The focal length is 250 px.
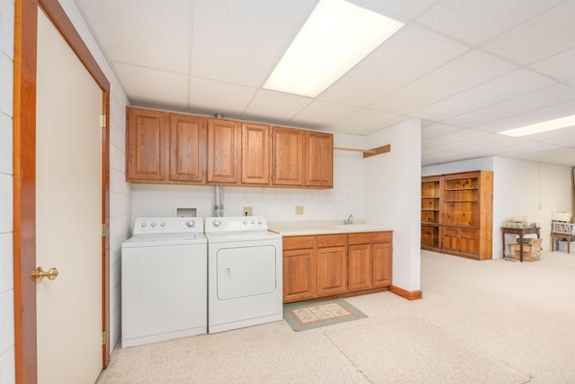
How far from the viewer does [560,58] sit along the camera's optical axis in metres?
1.85

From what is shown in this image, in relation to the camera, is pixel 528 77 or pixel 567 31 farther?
pixel 528 77

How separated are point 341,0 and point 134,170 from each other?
2342mm

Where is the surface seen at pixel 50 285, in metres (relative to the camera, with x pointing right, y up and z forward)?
(-1.10, -0.43, 1.15)

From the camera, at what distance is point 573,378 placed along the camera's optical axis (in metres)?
1.74

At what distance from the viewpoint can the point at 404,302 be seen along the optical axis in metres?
3.07

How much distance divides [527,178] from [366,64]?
663 centimetres

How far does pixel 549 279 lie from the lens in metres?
4.02

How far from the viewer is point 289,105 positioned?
283 centimetres

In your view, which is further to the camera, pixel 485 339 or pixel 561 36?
pixel 485 339

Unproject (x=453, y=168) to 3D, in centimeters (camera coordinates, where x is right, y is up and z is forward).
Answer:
(423, 60, 625)

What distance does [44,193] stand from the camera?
1.10m

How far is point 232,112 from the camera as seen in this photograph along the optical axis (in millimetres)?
3026

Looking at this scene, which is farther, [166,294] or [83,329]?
[166,294]

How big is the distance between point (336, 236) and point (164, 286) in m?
1.95

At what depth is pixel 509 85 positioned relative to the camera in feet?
7.52

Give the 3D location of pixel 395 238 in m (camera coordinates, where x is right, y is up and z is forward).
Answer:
(1.49, -0.65, 3.40)

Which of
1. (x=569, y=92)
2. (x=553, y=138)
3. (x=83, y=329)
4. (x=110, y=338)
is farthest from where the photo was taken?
(x=553, y=138)

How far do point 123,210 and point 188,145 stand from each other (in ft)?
3.04

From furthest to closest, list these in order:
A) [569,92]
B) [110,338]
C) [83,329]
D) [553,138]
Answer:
[553,138]
[569,92]
[110,338]
[83,329]

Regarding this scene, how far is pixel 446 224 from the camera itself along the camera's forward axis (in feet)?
19.9

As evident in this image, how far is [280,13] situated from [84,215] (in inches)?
67.0

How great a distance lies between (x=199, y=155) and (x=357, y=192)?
247 cm
